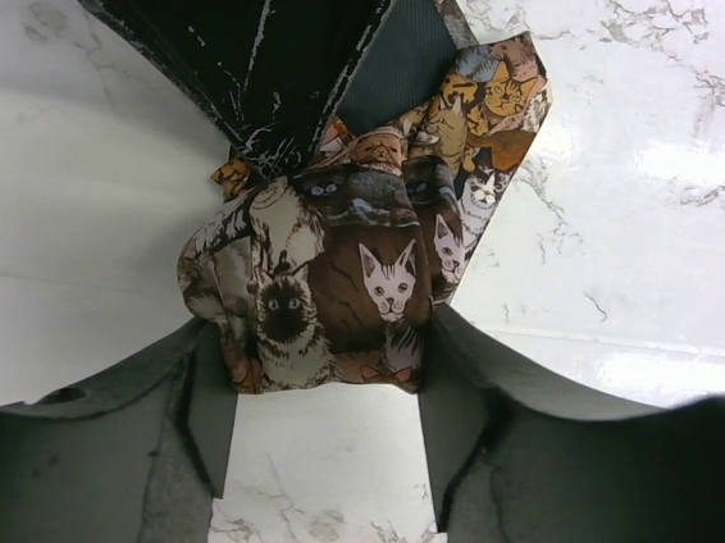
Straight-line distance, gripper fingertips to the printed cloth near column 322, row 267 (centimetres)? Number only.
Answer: 3.4
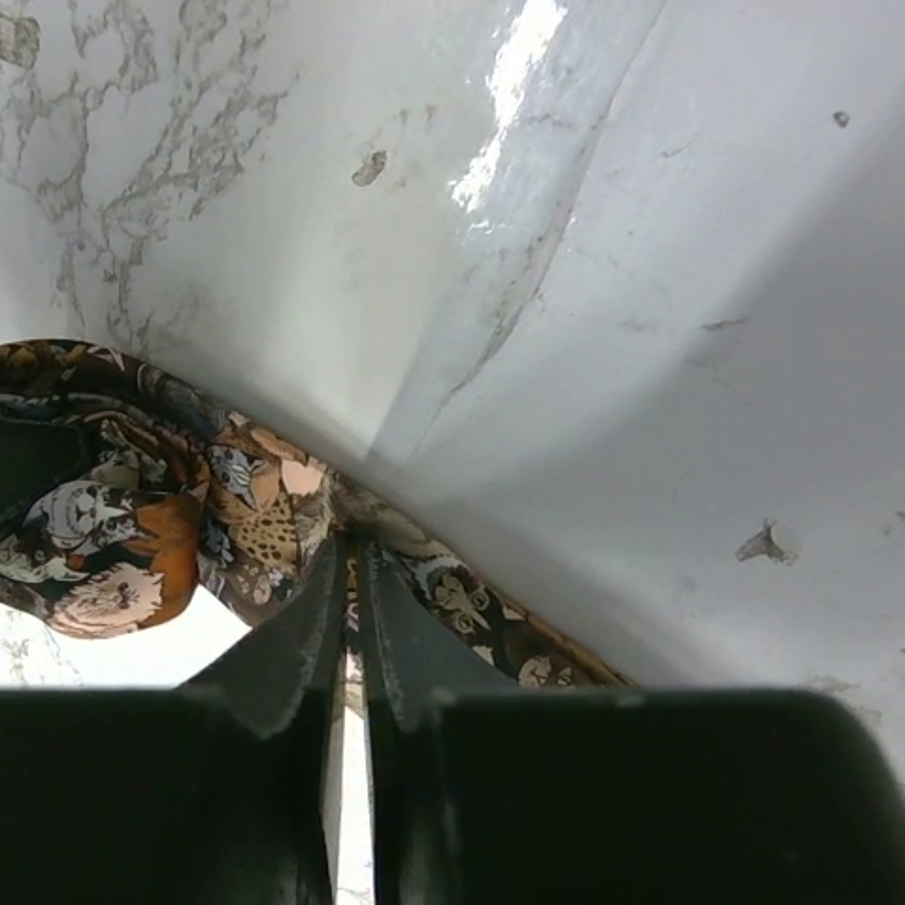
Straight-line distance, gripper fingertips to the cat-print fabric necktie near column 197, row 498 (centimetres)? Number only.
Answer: 3.6
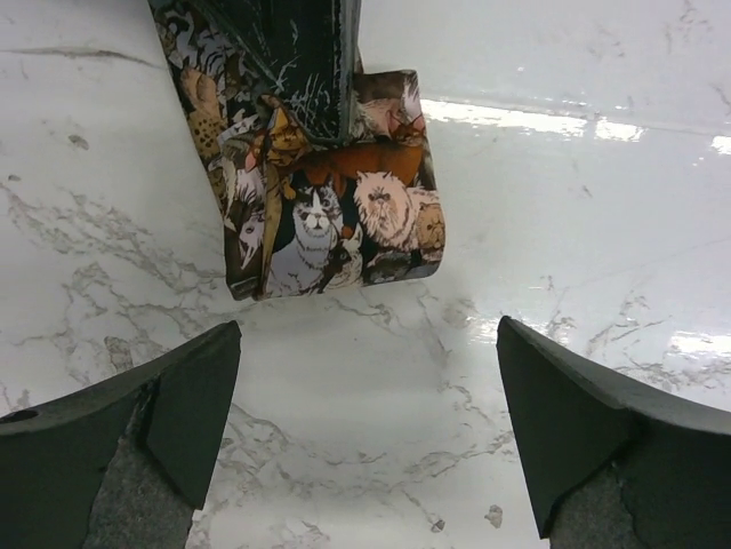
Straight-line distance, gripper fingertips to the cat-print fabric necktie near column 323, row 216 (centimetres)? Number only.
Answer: 4.4
